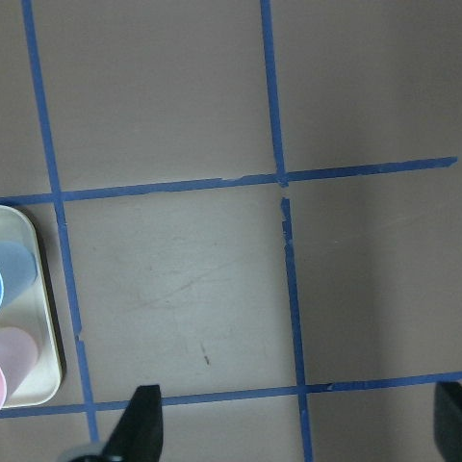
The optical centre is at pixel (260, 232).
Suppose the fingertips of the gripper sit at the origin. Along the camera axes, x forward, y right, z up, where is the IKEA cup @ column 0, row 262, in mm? (254, -254, 30)
